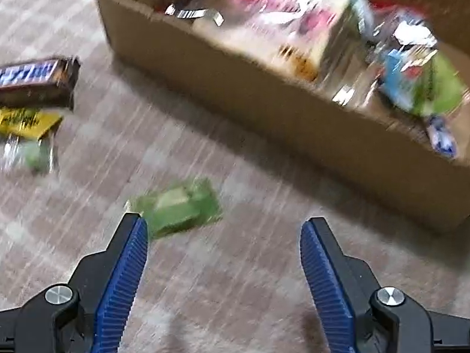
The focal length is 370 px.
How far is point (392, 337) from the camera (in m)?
0.062
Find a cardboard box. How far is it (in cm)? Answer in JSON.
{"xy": [370, 150], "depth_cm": 15.6}
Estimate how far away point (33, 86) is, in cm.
22.2
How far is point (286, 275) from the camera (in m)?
0.167
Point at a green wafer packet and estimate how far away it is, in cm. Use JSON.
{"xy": [189, 204], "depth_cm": 18.7}
